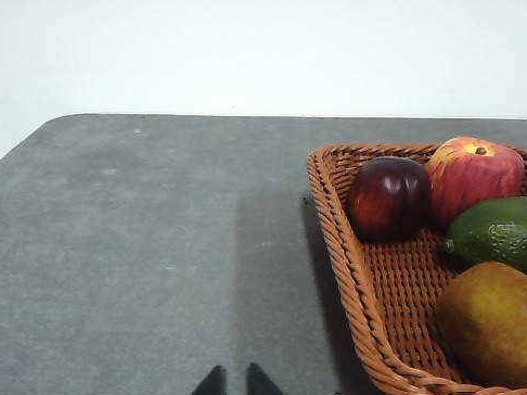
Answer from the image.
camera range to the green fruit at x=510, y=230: 31.9 cm
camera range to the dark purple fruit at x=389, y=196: 35.9 cm
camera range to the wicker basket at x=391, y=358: 20.7 cm
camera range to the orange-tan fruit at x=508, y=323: 24.6 cm
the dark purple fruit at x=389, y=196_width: 6.1 cm
